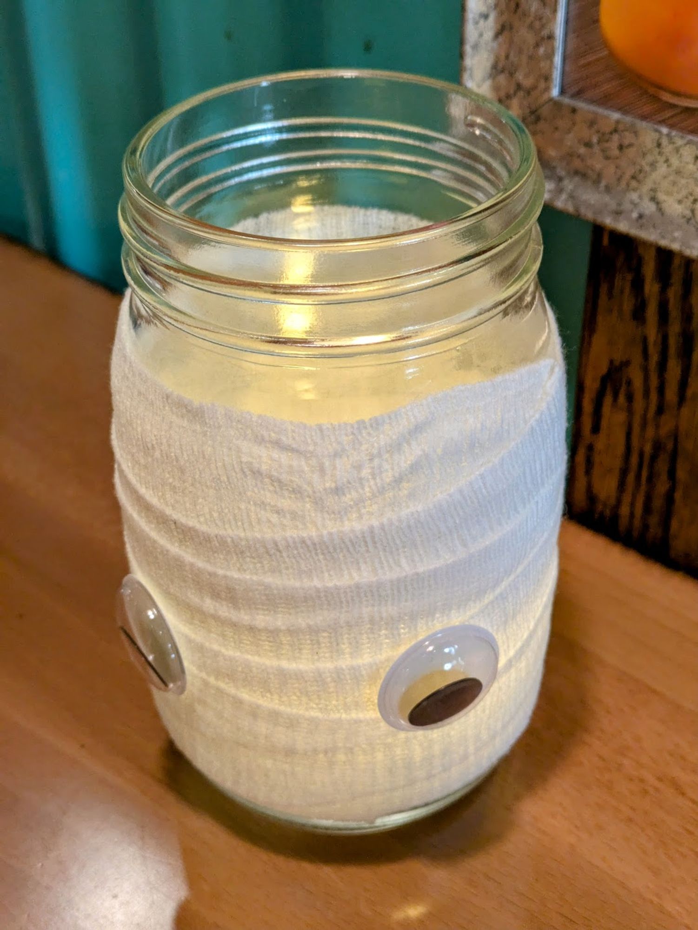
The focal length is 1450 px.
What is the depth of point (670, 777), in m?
0.312
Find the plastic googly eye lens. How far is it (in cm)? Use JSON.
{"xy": [149, 637], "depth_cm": 27.8}
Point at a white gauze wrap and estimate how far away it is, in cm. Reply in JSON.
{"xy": [342, 574], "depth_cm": 25.1}
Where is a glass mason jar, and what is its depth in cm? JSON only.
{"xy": [341, 439], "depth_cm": 24.3}
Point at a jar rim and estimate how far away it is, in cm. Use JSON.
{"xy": [343, 243], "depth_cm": 23.9}
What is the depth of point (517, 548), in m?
0.266
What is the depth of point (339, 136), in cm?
31.6
